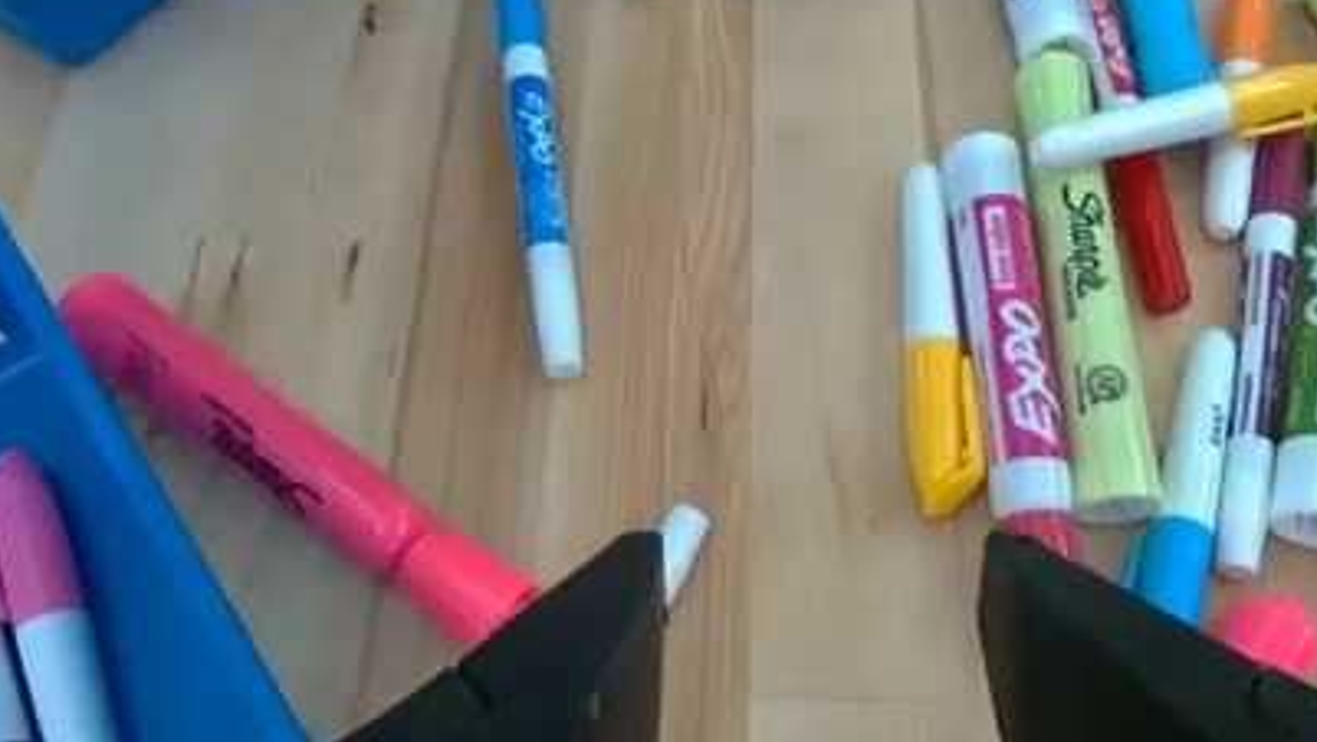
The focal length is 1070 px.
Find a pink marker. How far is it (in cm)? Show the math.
Location: (146, 352)
Opposite edges: (268, 490), (316, 423)
Span in pixels = √((316 − 268)² + (490 − 423)²) = 82 px
True span ≈ 1.6 cm
Distance from the camera = focal length × true span / span in pixels = 1070 × 1.6 / 82 = 20.9 cm
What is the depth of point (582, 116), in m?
0.268
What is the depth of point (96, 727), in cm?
19.2
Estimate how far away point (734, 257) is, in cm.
25.2
